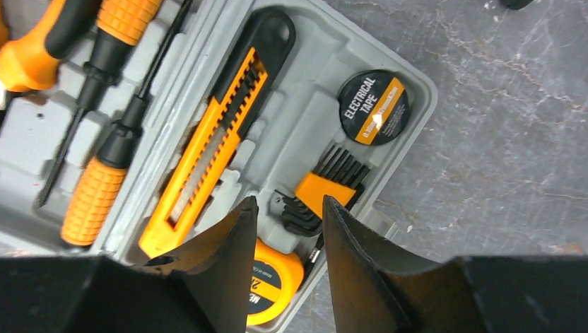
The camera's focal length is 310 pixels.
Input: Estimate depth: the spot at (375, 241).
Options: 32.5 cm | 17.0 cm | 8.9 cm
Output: 8.9 cm
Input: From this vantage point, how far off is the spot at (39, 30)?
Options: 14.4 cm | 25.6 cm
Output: 14.4 cm
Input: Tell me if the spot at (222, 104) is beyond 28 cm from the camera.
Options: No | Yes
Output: No
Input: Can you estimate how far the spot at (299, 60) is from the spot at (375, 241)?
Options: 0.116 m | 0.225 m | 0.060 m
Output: 0.116 m
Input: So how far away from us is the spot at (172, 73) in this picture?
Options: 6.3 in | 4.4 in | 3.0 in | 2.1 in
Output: 6.3 in
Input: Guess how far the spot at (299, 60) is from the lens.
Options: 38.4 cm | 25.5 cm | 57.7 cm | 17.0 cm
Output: 17.0 cm
